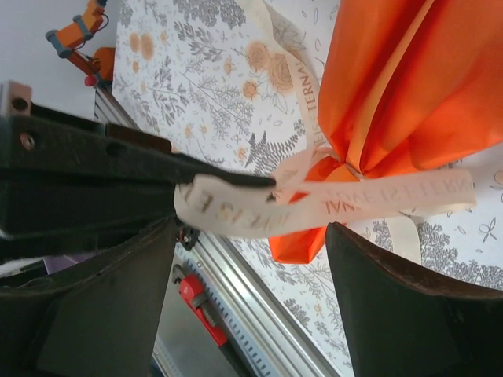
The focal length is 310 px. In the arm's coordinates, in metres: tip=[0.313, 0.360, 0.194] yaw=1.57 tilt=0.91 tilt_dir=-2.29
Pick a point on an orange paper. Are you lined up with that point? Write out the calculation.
Orange paper: at (411, 92)
Where the gripper would land if lowered vertically: (279, 214)
Error right in the picture ~ 0.035 m
Error up in the picture ~ 0.062 m
Picture right, in the arm's axes = (cos(yaw), sin(yaw)) = (cos(1.57), sin(1.57)) = (0.001, 1.000)
Picture up, in the arm's axes = (-sin(yaw), cos(yaw)) = (-1.000, 0.001)
Move = error right * picture right + error up * picture up = 0.035 * (0.001, 1.000) + 0.062 * (-1.000, 0.001) = (-0.062, 0.035) m
New position = tip + move = (0.313, 0.360) + (-0.062, 0.035) = (0.251, 0.395) m
Length of the move = sqrt((-0.062)**2 + 0.035**2) = 0.071 m
Lined up (within 0.02 m)? 0.071 >= 0.02, so no
